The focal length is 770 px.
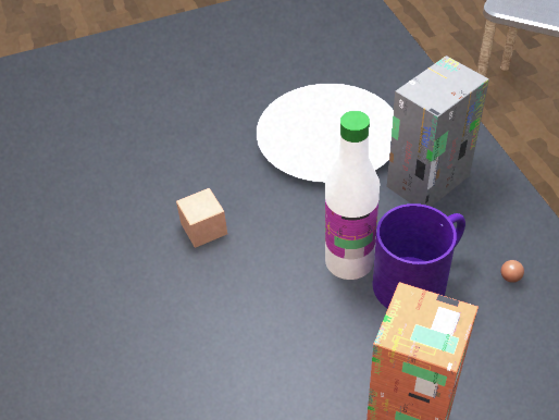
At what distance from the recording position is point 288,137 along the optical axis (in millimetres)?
1108

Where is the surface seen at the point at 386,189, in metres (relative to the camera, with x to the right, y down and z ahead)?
(0.143, -0.027, 1.038)

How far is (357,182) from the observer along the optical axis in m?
0.827

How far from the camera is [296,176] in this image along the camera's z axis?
104.1 centimetres

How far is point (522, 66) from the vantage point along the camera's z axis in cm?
256.6

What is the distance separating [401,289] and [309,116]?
0.506m

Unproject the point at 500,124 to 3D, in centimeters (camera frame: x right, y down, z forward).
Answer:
(67.7, -26.1, 238.9)

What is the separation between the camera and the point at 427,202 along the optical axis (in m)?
0.999

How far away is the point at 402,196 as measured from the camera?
3.358 feet

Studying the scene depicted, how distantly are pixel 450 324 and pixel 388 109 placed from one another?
52.9 centimetres

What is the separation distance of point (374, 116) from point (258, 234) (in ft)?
0.864

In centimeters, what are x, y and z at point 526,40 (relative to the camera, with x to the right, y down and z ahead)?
(83.9, -57.3, 265.6)

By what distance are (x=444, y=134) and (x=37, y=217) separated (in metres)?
0.540

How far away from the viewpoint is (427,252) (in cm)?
93.7

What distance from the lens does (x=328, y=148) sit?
3.574 feet

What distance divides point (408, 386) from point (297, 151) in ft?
1.600

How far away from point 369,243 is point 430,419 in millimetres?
257

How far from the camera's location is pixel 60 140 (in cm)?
113.2
